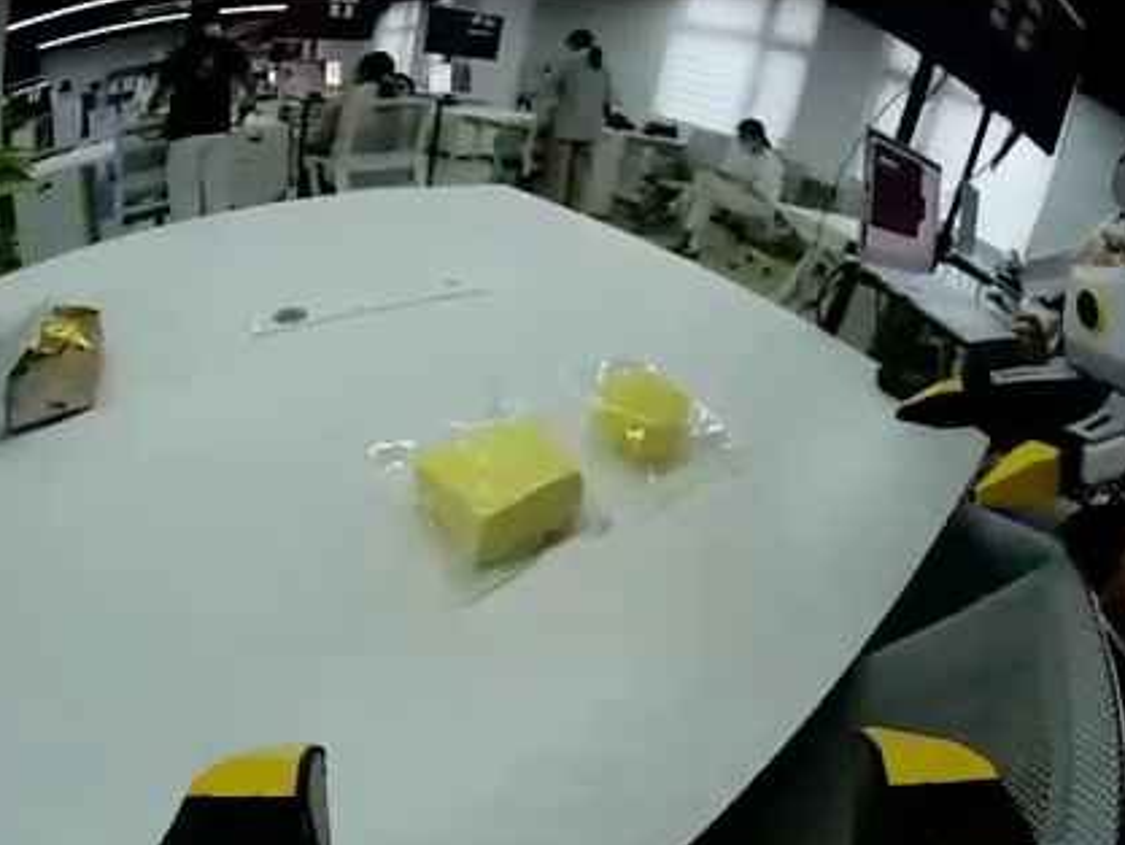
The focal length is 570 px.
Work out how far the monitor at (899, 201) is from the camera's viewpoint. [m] 0.845m
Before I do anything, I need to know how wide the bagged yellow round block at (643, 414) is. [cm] 7.3cm
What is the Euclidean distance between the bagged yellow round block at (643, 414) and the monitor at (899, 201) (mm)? 807mm
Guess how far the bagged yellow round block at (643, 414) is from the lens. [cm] 44.7cm
